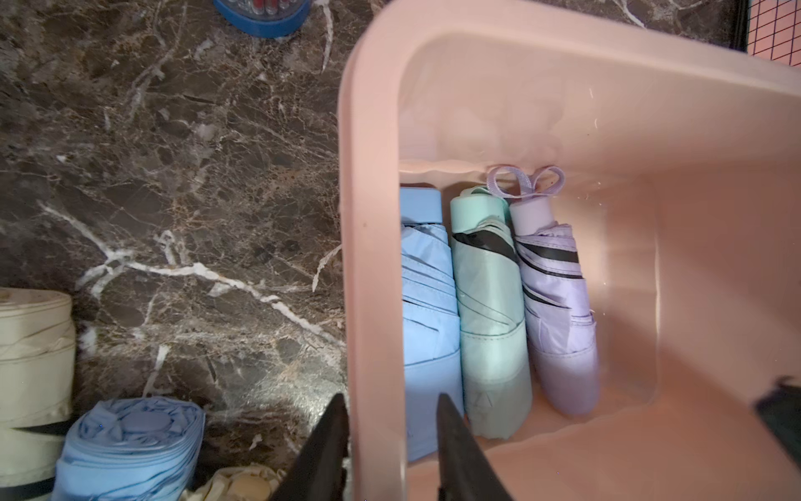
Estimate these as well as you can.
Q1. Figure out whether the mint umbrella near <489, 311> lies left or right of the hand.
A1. right

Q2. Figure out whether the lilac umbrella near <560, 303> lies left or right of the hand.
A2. right

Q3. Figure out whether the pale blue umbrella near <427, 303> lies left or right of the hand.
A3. right

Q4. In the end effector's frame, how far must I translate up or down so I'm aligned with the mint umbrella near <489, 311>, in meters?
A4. 0.028m down

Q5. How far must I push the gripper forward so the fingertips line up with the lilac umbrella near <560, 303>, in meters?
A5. 0.097m

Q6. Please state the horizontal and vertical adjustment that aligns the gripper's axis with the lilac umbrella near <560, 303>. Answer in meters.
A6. 0.119m to the right, 0.032m down

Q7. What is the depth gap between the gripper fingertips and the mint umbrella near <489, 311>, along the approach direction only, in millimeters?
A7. 84mm

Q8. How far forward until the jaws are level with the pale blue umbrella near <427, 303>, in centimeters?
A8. 8.1cm

